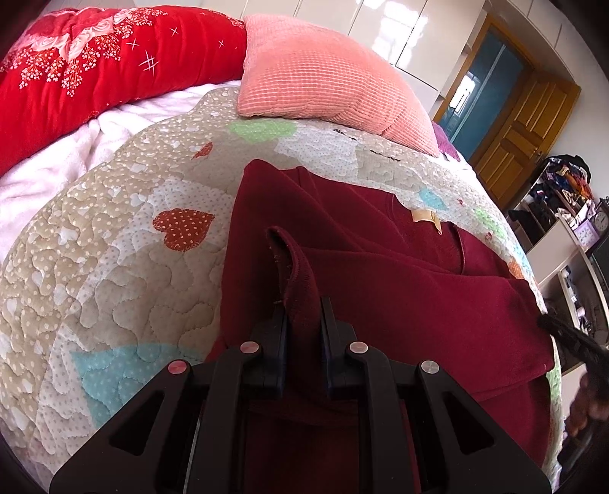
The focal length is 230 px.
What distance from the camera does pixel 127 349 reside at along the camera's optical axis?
0.09m

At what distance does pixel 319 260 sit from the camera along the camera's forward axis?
13.4cm

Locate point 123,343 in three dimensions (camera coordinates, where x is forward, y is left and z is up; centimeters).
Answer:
(9.5, 9.8, -5.1)

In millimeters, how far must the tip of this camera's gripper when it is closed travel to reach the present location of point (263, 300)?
24

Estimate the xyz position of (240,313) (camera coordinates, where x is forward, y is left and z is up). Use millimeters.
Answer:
(112, 30, -32)

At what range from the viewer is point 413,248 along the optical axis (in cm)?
20.9

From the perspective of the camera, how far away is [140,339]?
10.1cm

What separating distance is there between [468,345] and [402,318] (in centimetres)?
6.8

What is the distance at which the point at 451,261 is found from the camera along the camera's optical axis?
22.3cm

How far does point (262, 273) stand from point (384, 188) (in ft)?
0.71

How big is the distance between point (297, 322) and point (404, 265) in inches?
3.61

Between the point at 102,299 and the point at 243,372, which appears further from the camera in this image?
the point at 102,299

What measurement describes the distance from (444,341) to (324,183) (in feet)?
0.55

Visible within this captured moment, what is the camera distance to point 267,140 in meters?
0.26

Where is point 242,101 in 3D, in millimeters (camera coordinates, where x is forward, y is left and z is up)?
(257, 77, 195)

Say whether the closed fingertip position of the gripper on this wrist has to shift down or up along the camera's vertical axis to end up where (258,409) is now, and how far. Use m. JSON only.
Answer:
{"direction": "down", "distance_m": 0.035}

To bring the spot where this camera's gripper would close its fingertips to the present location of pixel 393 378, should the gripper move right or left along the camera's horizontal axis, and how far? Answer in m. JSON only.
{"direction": "right", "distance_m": 0.029}

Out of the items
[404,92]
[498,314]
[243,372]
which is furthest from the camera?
[404,92]

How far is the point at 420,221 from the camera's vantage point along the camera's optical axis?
241 millimetres

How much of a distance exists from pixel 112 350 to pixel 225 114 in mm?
321

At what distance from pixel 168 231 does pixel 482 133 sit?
348.6 cm

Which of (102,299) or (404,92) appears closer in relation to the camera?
(102,299)

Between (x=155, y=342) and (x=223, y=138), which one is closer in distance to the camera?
(x=155, y=342)

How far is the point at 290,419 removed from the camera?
3.38 inches

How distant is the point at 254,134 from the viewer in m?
0.26

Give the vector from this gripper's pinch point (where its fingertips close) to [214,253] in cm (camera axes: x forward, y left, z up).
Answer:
(2.2, 5.8, 3.3)

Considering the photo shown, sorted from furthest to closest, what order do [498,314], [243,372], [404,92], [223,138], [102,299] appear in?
1. [404,92]
2. [223,138]
3. [498,314]
4. [102,299]
5. [243,372]
